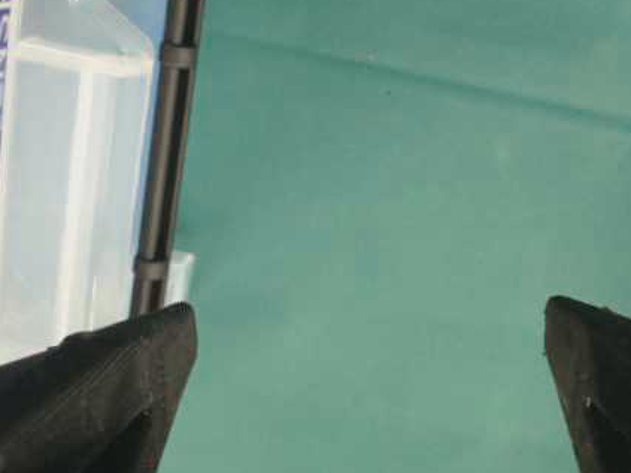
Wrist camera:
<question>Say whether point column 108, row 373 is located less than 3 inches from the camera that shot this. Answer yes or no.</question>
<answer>No.</answer>
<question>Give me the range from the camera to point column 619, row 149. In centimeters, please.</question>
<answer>Estimated at 34.9 centimeters.</answer>
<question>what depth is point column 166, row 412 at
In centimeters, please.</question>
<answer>Maybe 14.6 centimeters.</answer>
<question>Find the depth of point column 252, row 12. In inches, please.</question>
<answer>Approximately 13.8 inches.</answer>
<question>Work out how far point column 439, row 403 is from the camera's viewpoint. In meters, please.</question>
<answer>Its depth is about 0.386 meters.</answer>
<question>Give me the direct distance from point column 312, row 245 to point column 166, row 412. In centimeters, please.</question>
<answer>22.9 centimeters</answer>
